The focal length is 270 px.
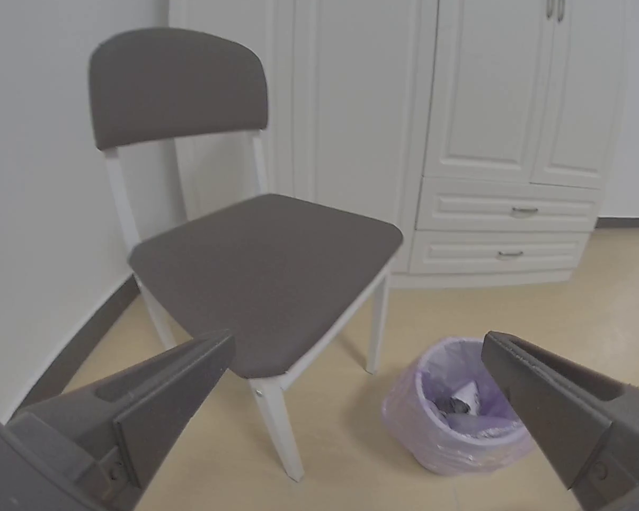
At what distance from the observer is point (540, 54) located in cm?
51.5

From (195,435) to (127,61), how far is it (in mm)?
764

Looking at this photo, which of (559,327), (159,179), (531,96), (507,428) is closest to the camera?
(507,428)

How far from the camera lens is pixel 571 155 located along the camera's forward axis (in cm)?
66.8

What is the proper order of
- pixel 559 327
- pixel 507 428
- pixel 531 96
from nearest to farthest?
1. pixel 507 428
2. pixel 531 96
3. pixel 559 327

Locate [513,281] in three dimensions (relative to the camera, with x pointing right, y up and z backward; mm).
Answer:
(786, -136, -970)

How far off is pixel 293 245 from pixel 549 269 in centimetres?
110.3

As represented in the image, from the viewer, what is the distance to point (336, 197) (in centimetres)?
84.6

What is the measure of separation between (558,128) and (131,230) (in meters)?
1.189

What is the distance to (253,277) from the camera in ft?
1.245

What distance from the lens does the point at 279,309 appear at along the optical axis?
0.328m

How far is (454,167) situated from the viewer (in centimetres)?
74.8

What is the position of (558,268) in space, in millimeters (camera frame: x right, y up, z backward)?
(1004, -102, -917)

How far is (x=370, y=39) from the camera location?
0.580 m

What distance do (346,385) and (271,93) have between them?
0.822 m

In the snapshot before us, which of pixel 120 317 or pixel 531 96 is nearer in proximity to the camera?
pixel 531 96

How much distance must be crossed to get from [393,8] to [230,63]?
1.529 feet

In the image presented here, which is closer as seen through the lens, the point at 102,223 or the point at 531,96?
the point at 531,96

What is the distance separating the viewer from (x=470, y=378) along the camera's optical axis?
523 millimetres

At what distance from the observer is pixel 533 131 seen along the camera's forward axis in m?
0.650

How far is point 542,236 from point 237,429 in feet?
3.795

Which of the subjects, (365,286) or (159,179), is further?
(159,179)

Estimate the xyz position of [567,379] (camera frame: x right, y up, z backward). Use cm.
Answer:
(6.0, -3.5, -5.1)
